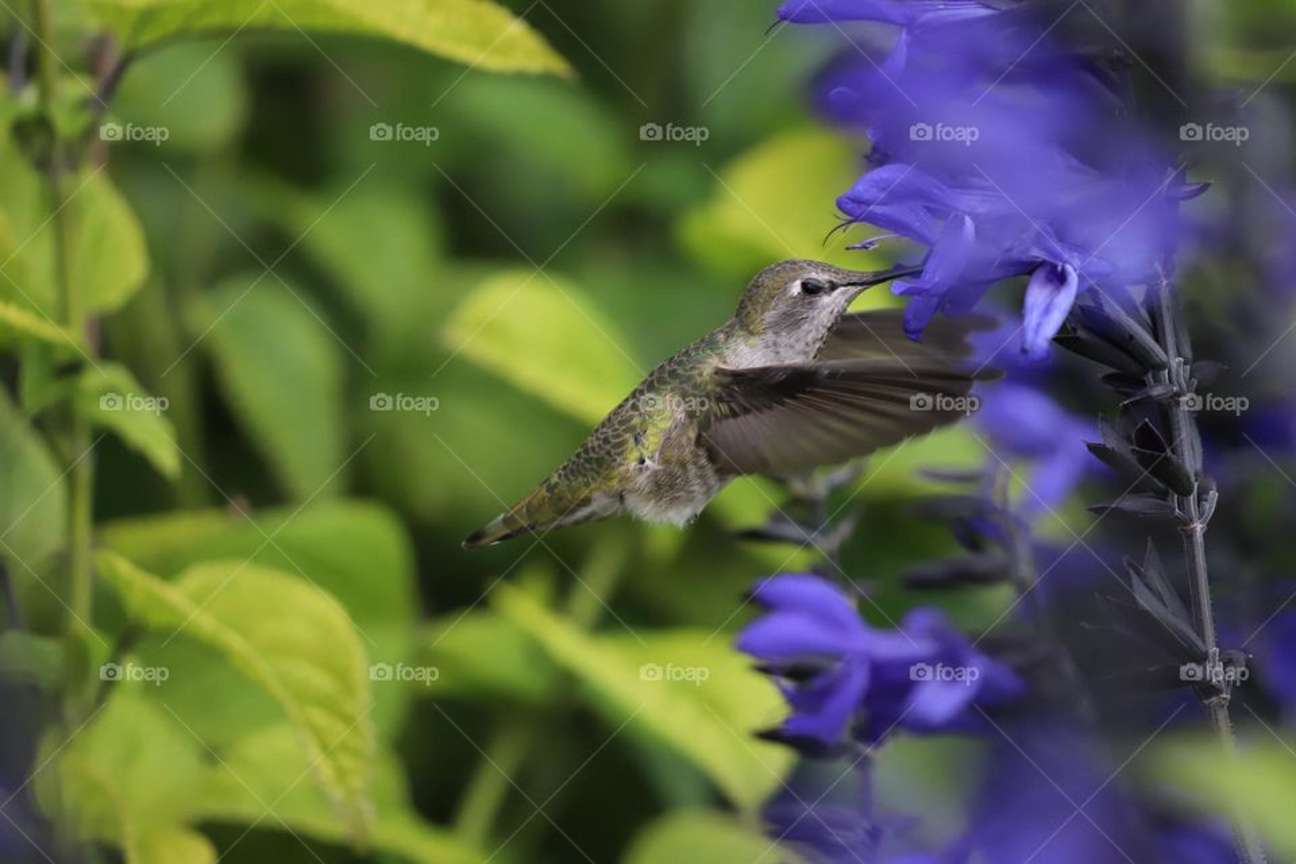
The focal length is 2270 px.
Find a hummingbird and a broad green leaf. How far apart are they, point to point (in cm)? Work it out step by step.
Hummingbird: pixel (759, 402), depth ≈ 40.2 cm
Broad green leaf: pixel (299, 550), depth ≈ 53.2 cm
Gap across the image ≈ 10.7 cm
Depth gap = 53.2 − 40.2 = 13.0 cm
Distance = √(gap across the image² + depth gap²) = √(10.7² + 13.0²) = 16.8 cm
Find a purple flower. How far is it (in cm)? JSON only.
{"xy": [867, 667], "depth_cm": 38.6}
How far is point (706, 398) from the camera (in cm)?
41.3
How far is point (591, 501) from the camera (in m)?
0.430
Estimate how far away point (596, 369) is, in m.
0.547
